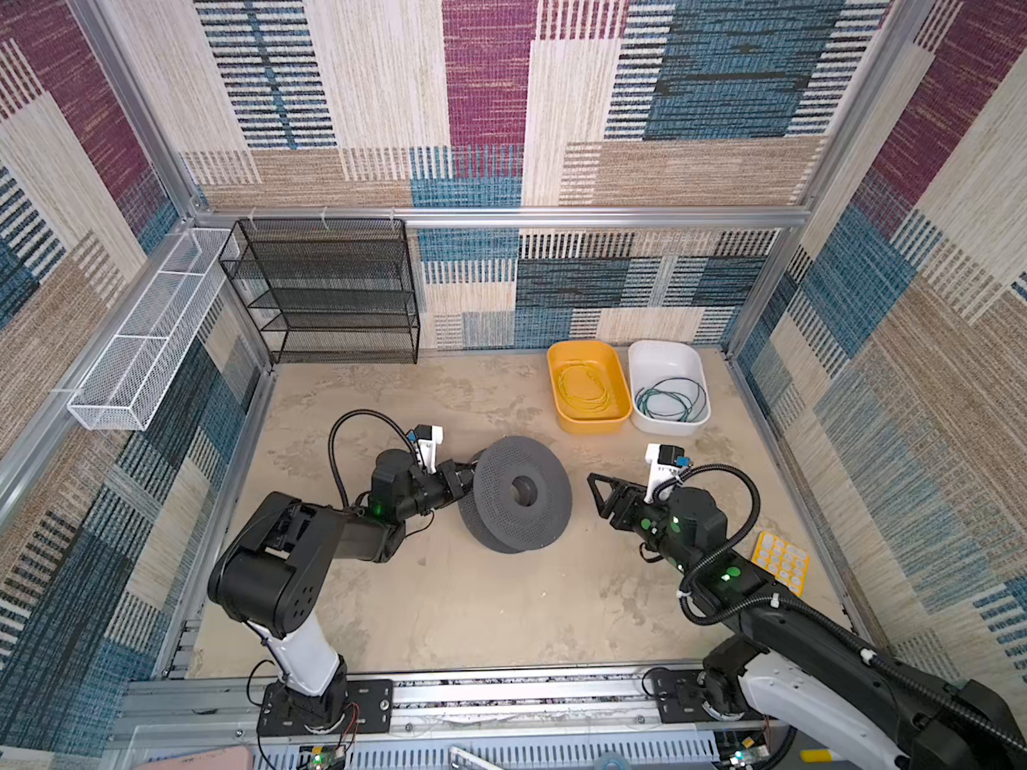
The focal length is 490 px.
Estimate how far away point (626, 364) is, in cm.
113.9
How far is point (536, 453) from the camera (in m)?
0.896
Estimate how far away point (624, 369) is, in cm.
113.2
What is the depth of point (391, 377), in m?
1.188
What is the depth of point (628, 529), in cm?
73.7
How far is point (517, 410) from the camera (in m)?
1.121
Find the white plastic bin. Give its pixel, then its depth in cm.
(669, 381), 114.1 cm
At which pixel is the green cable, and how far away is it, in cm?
(671, 399), 113.1 cm
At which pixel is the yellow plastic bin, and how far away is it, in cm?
(588, 388), 115.0 cm
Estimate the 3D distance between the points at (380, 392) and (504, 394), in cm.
29.5
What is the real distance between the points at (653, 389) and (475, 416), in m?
0.422
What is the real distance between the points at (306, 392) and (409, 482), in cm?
52.4
